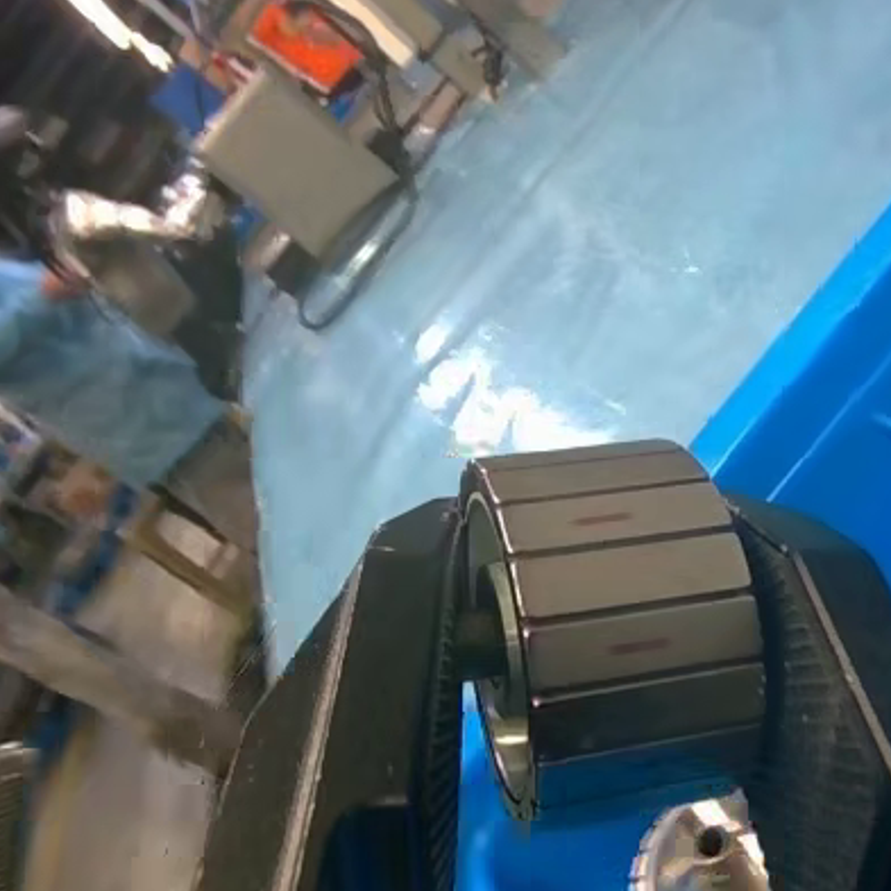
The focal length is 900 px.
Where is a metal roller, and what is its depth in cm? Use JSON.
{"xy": [613, 631], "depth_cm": 7.7}
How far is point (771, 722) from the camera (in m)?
0.077
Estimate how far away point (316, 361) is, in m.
0.708
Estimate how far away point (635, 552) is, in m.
0.082
